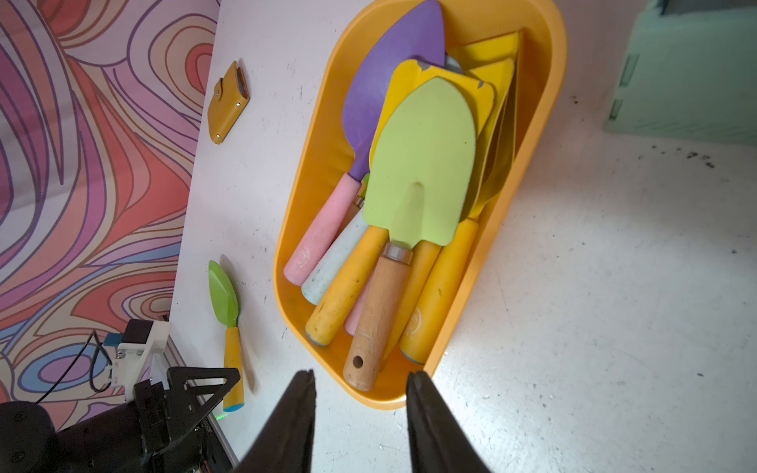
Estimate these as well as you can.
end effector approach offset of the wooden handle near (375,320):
7.0cm
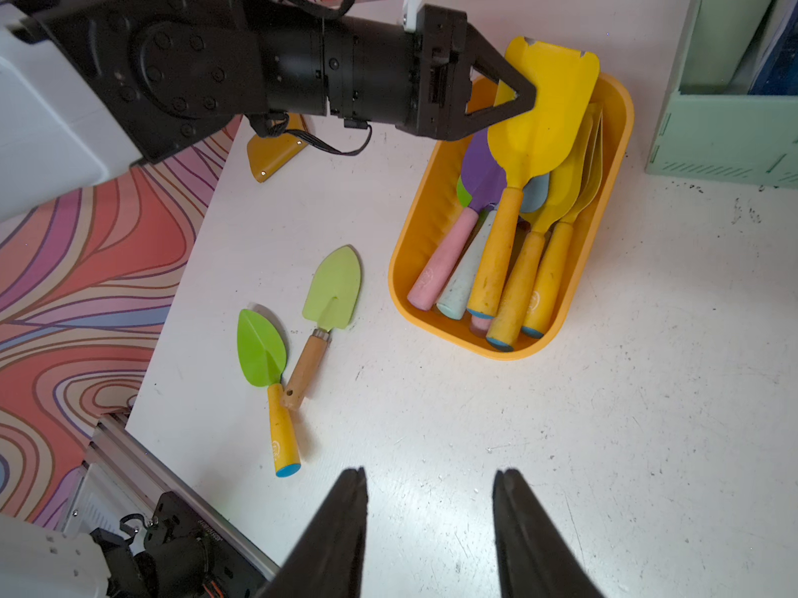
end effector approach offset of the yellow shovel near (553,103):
23.8cm
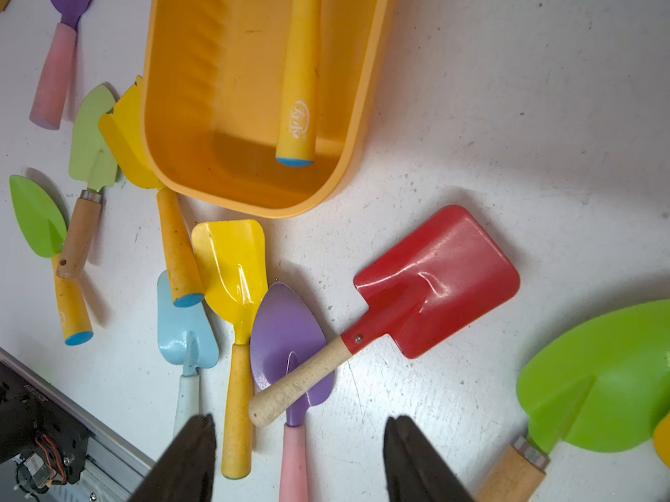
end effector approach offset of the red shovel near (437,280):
12.7cm
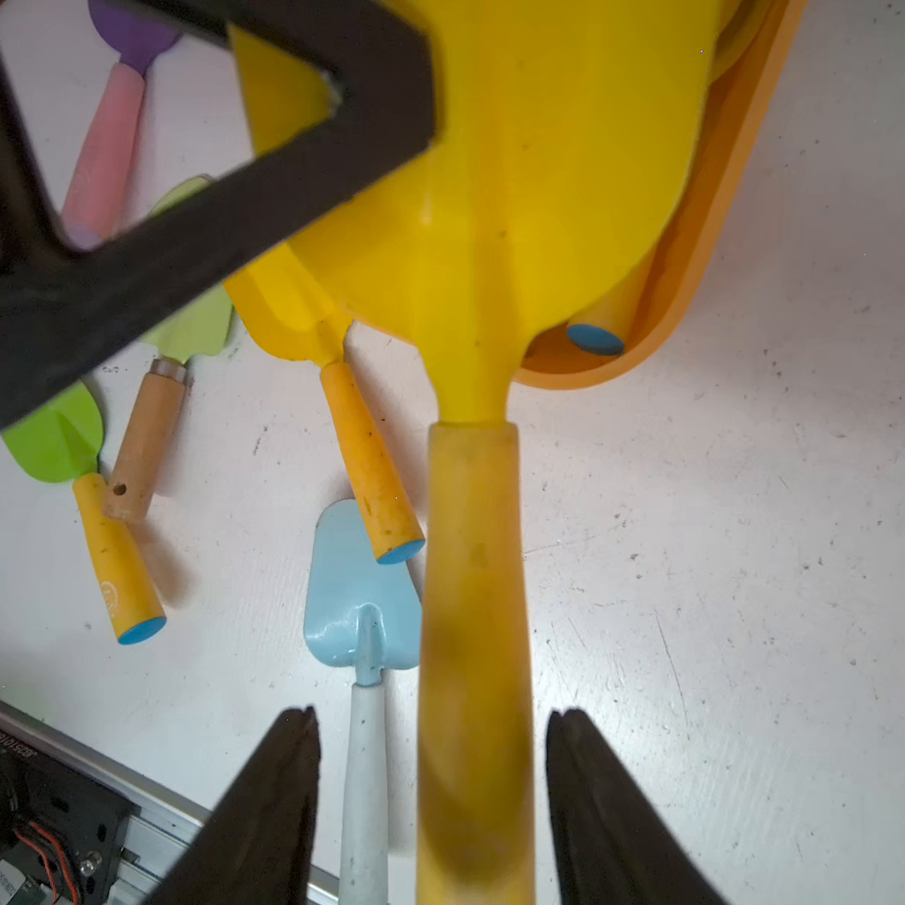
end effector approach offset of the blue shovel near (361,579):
15.7cm
